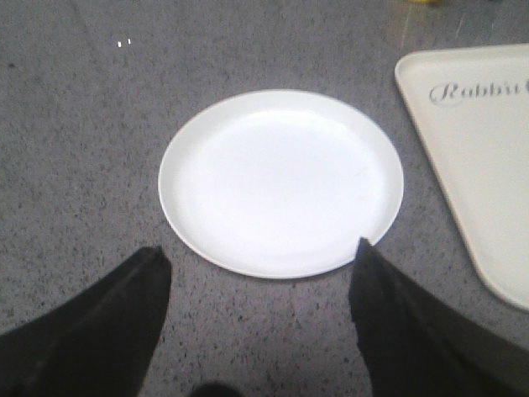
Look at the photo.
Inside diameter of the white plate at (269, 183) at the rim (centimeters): 17.2 centimeters
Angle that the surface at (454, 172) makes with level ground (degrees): 2 deg
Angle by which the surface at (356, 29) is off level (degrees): 0 deg
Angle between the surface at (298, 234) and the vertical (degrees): 88 deg
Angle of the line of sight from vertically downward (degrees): 37 deg
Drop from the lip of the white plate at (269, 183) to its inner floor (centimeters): 1.7 centimeters
